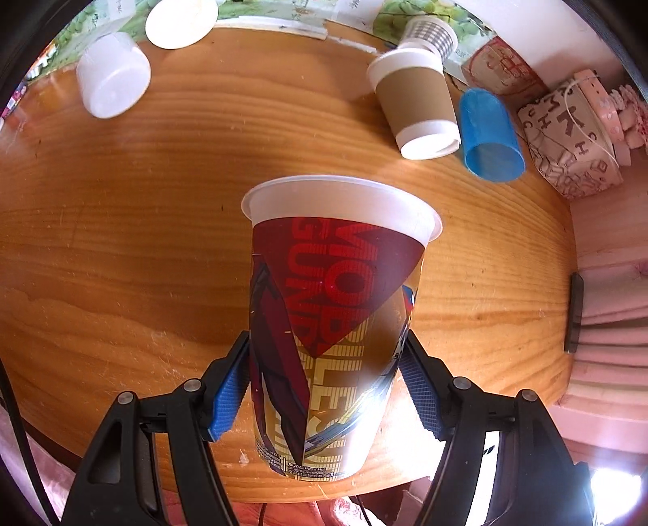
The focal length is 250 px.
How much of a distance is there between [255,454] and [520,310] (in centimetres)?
30.5

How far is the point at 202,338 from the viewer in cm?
13.8

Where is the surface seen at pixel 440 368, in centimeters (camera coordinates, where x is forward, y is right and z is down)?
(8.2, 4.4, 3.7)

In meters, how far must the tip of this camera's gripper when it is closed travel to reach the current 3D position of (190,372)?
0.09

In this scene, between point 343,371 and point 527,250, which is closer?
point 343,371

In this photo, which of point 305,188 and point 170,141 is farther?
point 170,141

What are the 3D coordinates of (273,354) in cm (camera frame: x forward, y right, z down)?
(8.0, -1.7, 2.9)

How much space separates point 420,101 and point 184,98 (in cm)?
19.1

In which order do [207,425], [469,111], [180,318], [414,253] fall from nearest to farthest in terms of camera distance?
[207,425]
[414,253]
[180,318]
[469,111]

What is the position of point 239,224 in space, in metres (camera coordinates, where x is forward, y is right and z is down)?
(0.151, -0.055, -0.029)

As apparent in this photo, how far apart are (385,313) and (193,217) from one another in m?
0.13

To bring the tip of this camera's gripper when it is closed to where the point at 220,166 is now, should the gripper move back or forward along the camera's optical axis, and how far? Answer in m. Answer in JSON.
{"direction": "forward", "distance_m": 0.020}

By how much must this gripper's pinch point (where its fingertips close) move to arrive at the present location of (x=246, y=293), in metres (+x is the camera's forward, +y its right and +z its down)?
(0.018, -0.049, -0.020)

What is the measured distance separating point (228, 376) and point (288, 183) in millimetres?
71

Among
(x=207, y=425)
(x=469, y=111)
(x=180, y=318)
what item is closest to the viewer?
(x=207, y=425)

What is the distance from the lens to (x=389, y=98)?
0.17 m

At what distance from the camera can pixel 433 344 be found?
18.3 cm

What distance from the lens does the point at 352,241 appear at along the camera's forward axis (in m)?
0.07

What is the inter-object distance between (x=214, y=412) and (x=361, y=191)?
8.4cm

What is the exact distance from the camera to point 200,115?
0.487 ft

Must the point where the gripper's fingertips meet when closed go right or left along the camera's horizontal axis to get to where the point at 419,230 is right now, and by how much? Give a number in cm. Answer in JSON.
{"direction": "right", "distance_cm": 3.4}

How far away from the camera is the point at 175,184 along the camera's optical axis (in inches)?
5.55

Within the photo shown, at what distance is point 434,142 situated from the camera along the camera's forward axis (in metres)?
0.17

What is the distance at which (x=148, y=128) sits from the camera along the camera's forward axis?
136 millimetres

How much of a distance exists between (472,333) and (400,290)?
0.553ft

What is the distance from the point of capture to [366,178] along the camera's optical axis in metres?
0.18

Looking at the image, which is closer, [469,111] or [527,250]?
[469,111]
